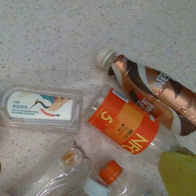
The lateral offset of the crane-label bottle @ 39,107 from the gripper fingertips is 4.6 centimeters to the left.
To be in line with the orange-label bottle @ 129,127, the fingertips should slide 6.1 centimeters to the right.
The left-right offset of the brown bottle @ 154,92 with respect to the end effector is 9.8 centimeters to the right.
